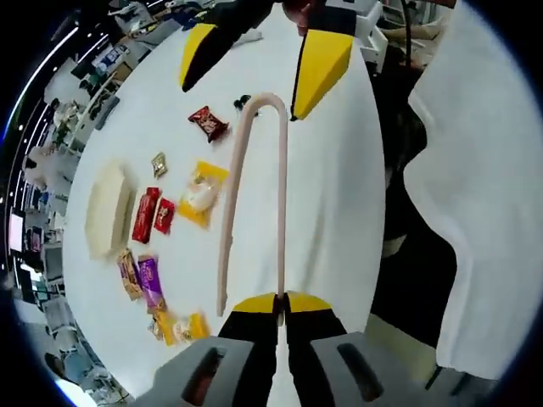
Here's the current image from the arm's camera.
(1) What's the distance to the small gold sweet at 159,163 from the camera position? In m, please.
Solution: 0.231 metres.
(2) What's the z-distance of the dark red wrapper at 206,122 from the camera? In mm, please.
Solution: Around 219 millimetres.
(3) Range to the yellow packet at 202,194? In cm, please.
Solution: 18.4 centimetres, roughly.
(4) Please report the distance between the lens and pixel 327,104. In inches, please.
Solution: That's 7.8 inches.
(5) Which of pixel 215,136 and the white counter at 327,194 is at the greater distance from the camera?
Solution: That would be pixel 215,136.
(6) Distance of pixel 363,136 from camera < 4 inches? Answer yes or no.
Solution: No.
